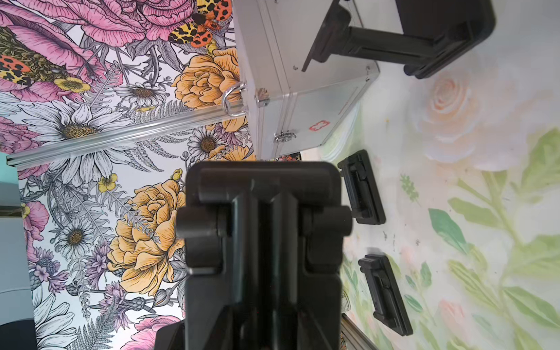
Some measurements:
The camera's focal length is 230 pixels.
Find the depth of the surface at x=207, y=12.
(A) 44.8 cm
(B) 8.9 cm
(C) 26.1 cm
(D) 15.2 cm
(A)
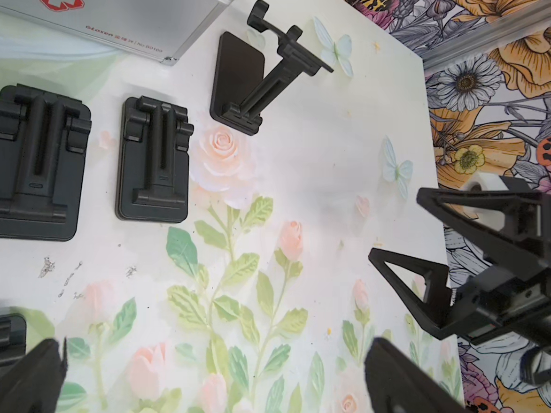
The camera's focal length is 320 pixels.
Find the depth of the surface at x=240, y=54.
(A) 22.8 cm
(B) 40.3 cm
(B)
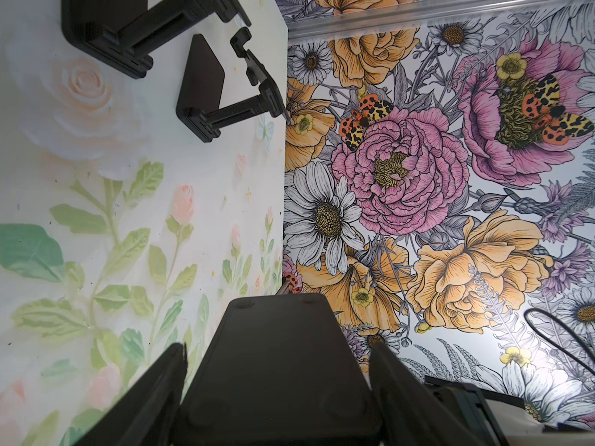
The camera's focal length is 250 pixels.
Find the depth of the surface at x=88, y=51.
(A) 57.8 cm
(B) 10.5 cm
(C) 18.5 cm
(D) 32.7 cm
(C)
